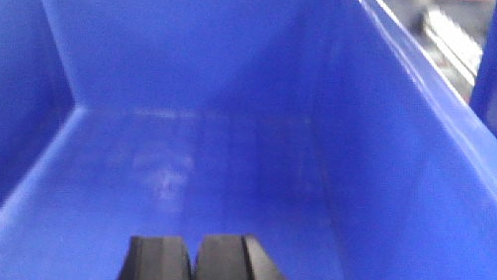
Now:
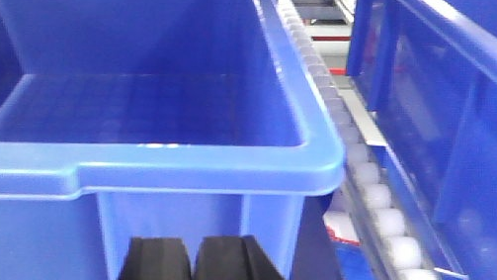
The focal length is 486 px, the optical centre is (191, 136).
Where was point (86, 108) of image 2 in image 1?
[145, 155]
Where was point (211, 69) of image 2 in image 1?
[294, 113]
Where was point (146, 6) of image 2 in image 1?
[222, 37]
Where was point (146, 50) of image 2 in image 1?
[218, 88]
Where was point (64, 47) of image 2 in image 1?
[123, 80]
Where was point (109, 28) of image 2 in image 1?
[176, 60]
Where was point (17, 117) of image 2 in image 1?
[65, 163]
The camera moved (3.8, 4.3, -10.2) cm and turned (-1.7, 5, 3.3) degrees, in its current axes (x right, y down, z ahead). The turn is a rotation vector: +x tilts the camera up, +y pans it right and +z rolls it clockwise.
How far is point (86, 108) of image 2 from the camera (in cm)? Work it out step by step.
Same point in image 1: (145, 155)
Lens distortion: small
Without the rotation = (145, 155) rotated by (1.7, -5, -3.3) degrees = (103, 145)
Disparity in y = 145 - 108 = 37 px
Pixels from centre = 145 - 136 = 9 px
Depth = (focal length * move down - pixels from centre * move ahead) / disparity = (486 * 4.3 - 9 * (-10.2)) / 37 = (2089.8 - (-91.8)) / 37 = 2181.6 / 37 = 59.0 cm
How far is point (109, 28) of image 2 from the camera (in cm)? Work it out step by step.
Same point in image 1: (176, 60)
Lens distortion: small
Without the rotation = (176, 60) rotated by (1.7, -5, -3.3) degrees = (128, 47)
Disparity in x = 128 - 109 = 19 px
Pixels from centre = 128 - 191 = -63 px
Depth = (focal length * move right - pixels from centre * move ahead) / disparity = (486 * 3.8 - (-63) * (-10.2)) / 19 = (1846.8 - 642.6) / 19 = 1204.2 / 19 = 63.4 cm
